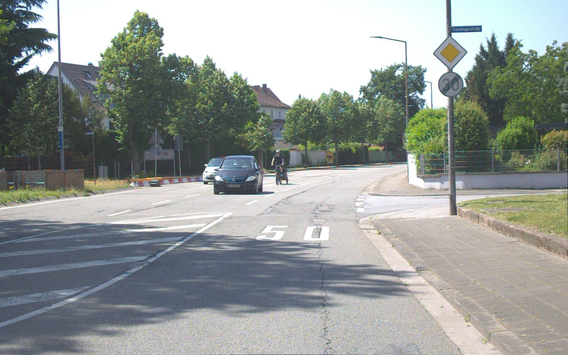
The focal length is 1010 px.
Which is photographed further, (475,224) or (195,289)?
(475,224)

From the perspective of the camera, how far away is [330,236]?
20796mm

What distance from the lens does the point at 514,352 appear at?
26.0ft

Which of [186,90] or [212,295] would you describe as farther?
[186,90]

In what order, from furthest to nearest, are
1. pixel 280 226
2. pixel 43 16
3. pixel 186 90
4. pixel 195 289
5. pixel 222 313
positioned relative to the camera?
pixel 186 90
pixel 43 16
pixel 280 226
pixel 195 289
pixel 222 313

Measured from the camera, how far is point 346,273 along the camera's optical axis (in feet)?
46.0

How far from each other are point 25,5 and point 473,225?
4765cm

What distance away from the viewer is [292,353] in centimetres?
814

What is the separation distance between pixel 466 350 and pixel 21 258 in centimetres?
925

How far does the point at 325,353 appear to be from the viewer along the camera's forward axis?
26.6ft

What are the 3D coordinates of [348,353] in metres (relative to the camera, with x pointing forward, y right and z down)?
(8.13, 0.53, 1.43)

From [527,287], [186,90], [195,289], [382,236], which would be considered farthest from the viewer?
[186,90]

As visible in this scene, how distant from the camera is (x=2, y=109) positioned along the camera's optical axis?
60.9 meters

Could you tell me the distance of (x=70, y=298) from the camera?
11183mm

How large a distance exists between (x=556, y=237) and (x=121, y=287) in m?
6.50

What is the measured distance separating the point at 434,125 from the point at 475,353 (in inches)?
1461

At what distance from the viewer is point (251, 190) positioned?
40957 millimetres

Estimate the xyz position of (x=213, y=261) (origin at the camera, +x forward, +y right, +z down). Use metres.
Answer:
(15.35, -1.04, 1.32)

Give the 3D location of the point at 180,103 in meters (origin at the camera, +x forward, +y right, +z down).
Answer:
(69.10, -6.96, -4.76)

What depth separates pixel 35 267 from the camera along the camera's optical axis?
1437 centimetres

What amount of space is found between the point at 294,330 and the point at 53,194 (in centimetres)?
3087

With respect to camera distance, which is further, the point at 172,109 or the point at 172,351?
the point at 172,109

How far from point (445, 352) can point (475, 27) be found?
16.6m
